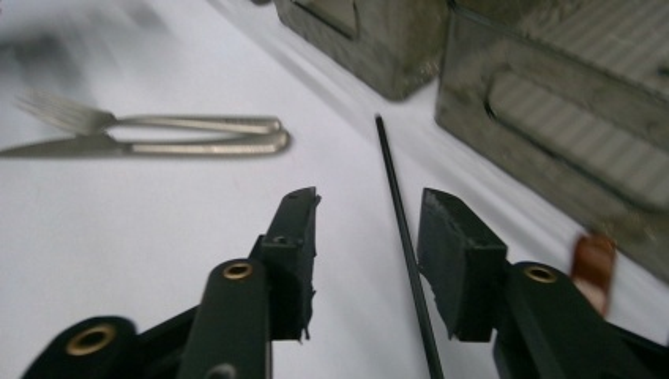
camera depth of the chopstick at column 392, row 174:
0.19 m.
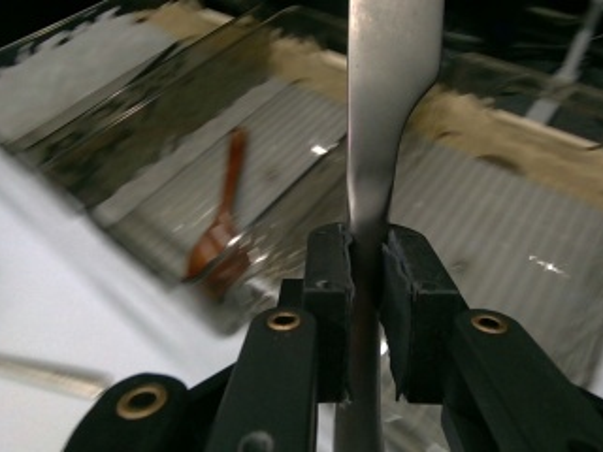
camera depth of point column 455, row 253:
0.29 m.
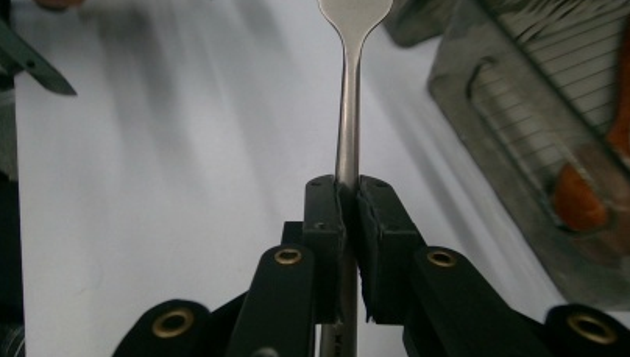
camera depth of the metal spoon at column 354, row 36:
0.10 m.
